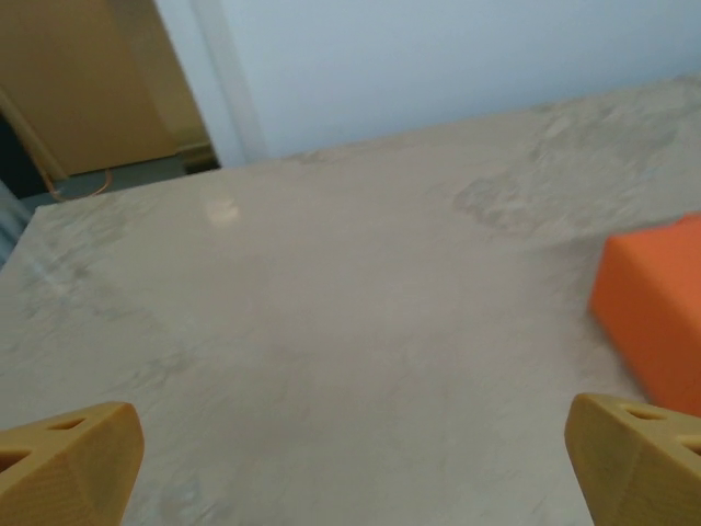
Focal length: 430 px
the spot at pixel column 526, row 224 depth (from camera)	366 mm
proximity winner the spot at pixel column 595, row 290 vs the paper seen at column 657, row 301	the paper seen at column 657, row 301
measured depth of the spot at pixel column 354, row 54	476 mm
estimated depth of the spot at pixel column 401, row 163	453 mm
camera distance the spot at pixel column 122, row 100 minus the spot at pixel column 343, row 322	1541 mm
estimated depth of the spot at pixel column 518, row 258	341 mm
